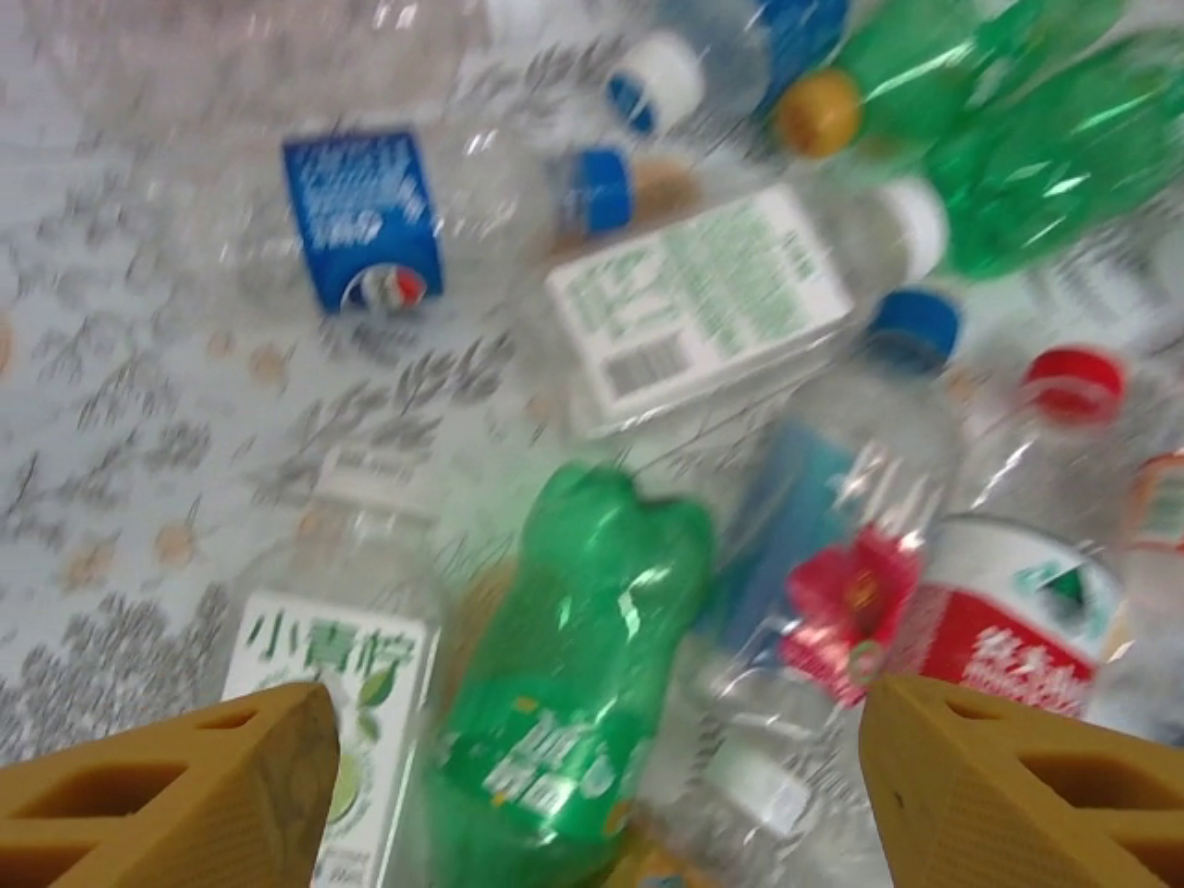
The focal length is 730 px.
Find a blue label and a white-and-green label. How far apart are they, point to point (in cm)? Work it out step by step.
Blue label: pixel (361, 213), depth ≈ 22.1 cm
White-and-green label: pixel (378, 739), depth ≈ 20.5 cm
Gap across the image ≈ 15.4 cm
Depth gap = 22.1 - 20.5 = 1.6 cm
Distance = sqrt(gap across the image^2 + depth gap^2) = sqrt(15.4^2 + 1.6^2) = 15.5 cm
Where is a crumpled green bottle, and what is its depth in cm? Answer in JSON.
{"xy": [565, 685], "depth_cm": 20.1}
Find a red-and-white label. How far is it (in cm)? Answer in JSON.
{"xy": [1009, 620], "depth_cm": 21.1}
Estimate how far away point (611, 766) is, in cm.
19.7
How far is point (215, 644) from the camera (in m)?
0.244
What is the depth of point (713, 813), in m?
0.244
